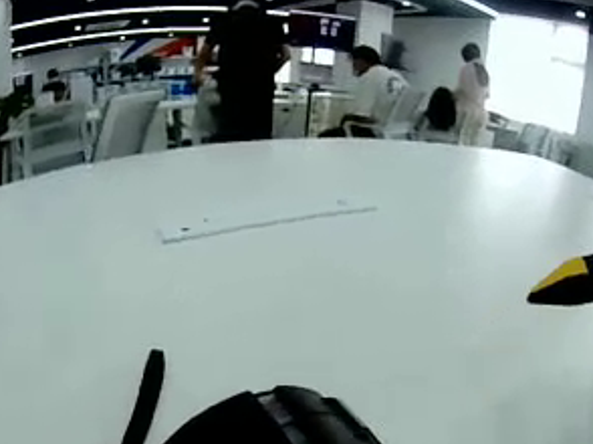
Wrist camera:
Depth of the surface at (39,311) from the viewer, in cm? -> 32.9 centimetres.
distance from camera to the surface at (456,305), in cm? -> 34.1 centimetres.
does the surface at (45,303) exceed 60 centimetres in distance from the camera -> No.
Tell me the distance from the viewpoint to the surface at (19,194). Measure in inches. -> 29.6 inches.
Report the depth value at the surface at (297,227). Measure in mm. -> 497 millimetres.
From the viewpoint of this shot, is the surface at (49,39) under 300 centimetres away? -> No.
